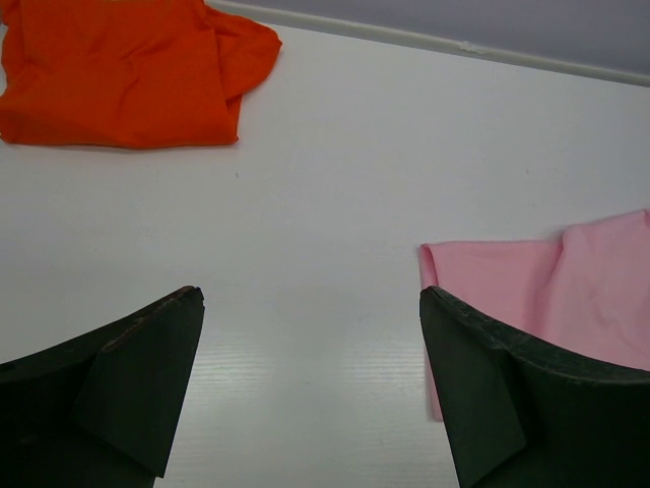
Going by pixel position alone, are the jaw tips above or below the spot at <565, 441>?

above

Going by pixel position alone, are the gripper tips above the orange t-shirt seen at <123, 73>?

no

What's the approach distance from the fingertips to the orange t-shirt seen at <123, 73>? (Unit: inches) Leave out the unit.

12.9

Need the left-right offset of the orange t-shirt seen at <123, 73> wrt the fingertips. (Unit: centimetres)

left: 21.0

